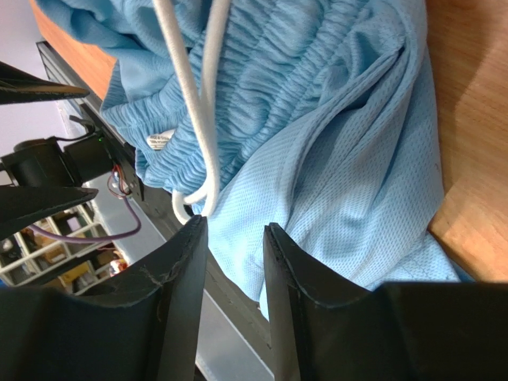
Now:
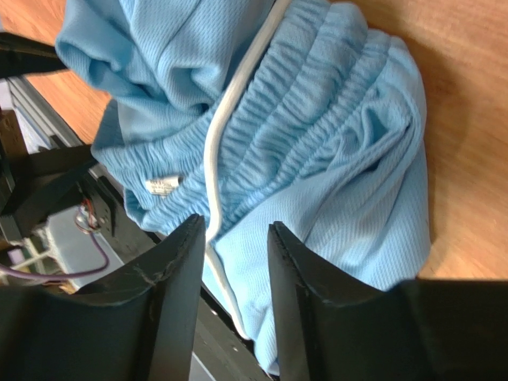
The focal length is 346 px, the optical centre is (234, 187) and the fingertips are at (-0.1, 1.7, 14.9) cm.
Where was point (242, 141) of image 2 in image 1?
[227, 83]
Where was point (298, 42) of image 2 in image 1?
out of view
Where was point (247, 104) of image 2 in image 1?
[227, 40]
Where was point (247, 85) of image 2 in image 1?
[227, 19]
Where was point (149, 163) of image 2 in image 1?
[150, 119]
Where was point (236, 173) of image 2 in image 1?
[226, 120]
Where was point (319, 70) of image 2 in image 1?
out of view
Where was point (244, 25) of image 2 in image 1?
out of view
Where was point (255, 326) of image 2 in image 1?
[256, 285]
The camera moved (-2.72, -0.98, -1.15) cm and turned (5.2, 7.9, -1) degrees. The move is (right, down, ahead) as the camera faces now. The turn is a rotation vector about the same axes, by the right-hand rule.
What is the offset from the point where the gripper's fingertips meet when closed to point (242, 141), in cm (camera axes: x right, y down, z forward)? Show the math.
Same point in image 1: (227, 83)
Lens distortion: small
Corrected for the turn = (227, 83) rotated by (-5.2, -7.9, 1) degrees = (181, 115)
Disparity in x = 181 - 242 = -61 px
Pixels from centre = 181 - 234 = -53 px
Depth = (focal length * move right - pixels from centre * move ahead) / disparity = (346 * (-2.72) - (-53) * (-1.15)) / (-61) = (-941.12 - 60.95) / (-61) = -1002.07 / (-61) = 16.4 cm
Right of the camera = (x - centre x) * depth / focal length = (242 - 234) * 16.4 / 346 = 0.4 cm
Down from the camera = (y - centre y) * depth / focal length = (141 - 187) * 16.4 / 346 = -2.2 cm
Offset = (right, down, depth) - fingertips = (0.4, -2.2, 16.4) - (-0.1, 1.7, 14.9) = (0.5, -3.9, 1.5) cm
Would the fingertips close on that exact spot? no
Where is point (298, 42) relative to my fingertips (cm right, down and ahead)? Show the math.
Same point in image 1: out of view, so can't triangulate
Depth ~ 13.9 cm
Right of the camera = (x - centre x) * depth / focal length = (298 - 234) * 13.9 / 346 = 2.6 cm
Down from the camera = (y - centre y) * depth / focal length = (42 - 187) * 13.9 / 346 = -5.8 cm
Offset = (right, down, depth) - fingertips = (2.6, -5.8, 13.9) - (-0.1, 1.7, 14.9) = (2.7, -7.5, -1.0) cm
Would the fingertips close on that exact spot? no
